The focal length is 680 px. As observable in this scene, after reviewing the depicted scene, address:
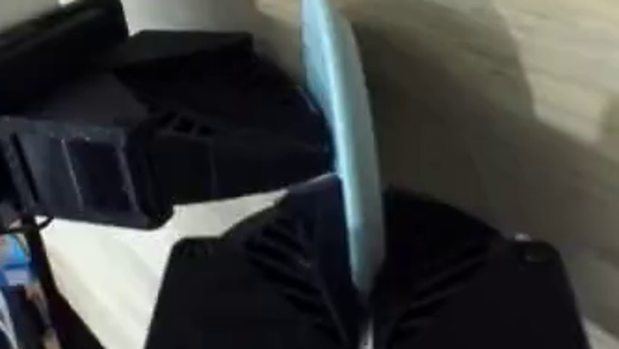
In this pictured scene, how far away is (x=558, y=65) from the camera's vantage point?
6.54 inches

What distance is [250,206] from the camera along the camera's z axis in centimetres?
32.9

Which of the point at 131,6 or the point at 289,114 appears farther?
the point at 131,6

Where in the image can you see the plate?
[342, 132]

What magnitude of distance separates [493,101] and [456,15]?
26 mm

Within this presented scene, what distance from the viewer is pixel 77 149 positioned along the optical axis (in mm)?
216

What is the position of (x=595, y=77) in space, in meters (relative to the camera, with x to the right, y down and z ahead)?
(0.069, -0.024, 0.159)

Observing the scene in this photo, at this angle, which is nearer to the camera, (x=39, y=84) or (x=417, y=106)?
(x=417, y=106)

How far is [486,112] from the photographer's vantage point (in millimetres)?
192

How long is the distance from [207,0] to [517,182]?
0.165 metres

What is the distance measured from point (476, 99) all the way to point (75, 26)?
0.154m

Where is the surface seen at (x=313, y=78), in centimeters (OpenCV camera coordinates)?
(0.2, -3.3, 23.0)

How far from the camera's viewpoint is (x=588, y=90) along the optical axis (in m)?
0.162

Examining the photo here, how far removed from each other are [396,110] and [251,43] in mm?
78

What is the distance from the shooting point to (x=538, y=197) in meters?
0.188

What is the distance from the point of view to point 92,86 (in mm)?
239

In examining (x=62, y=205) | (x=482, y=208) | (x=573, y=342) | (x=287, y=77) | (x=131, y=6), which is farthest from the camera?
(x=131, y=6)

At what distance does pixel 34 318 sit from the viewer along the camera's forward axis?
1.524 metres
